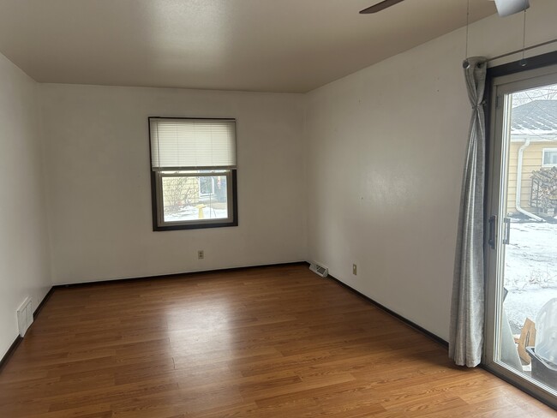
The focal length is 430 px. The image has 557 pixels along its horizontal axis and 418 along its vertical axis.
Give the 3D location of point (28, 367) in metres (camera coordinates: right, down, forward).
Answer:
(-1.85, 1.18, 3.17)

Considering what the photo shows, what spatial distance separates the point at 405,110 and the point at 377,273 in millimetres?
1640

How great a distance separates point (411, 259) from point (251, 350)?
5.23 feet

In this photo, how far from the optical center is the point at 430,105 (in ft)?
11.3

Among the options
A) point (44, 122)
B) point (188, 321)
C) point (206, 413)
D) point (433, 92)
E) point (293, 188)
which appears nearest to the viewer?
point (206, 413)

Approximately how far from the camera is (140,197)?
5.38m

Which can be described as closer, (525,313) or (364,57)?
(525,313)

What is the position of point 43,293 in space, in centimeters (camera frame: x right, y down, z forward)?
(-255, 92, 464)

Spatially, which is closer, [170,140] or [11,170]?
[11,170]

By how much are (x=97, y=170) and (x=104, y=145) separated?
323 millimetres

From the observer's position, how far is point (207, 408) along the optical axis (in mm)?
2633

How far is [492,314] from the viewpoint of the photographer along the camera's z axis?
9.79 ft

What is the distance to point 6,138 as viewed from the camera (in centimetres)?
361

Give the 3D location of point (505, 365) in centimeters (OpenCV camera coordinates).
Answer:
(156, 107, 293)

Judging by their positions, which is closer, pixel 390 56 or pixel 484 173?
pixel 484 173

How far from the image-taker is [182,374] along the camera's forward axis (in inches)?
120

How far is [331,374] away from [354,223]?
6.69 feet

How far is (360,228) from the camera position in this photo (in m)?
4.61

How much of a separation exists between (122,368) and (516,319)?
2.79m

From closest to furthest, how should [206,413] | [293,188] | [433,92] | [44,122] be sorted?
[206,413], [433,92], [44,122], [293,188]

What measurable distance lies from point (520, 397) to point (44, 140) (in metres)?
5.22

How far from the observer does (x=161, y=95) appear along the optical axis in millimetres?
5344

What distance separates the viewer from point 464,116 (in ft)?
10.2
